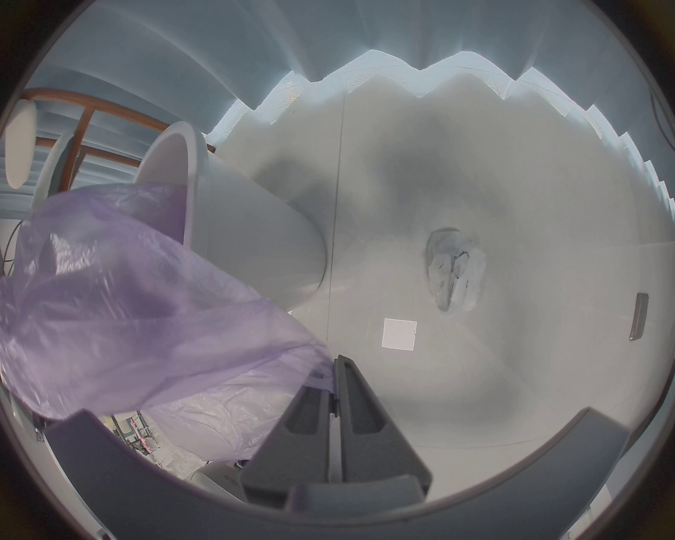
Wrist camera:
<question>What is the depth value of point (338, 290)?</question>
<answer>approx. 303 millimetres</answer>
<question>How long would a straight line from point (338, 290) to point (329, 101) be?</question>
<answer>approx. 404 millimetres</answer>
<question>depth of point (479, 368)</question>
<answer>approx. 214 millimetres</answer>
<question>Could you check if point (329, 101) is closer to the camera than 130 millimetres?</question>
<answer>nope</answer>
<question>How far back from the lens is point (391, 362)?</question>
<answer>approx. 263 millimetres</answer>
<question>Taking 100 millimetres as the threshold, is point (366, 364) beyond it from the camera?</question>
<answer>yep</answer>
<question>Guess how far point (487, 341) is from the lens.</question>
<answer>approx. 213 millimetres</answer>
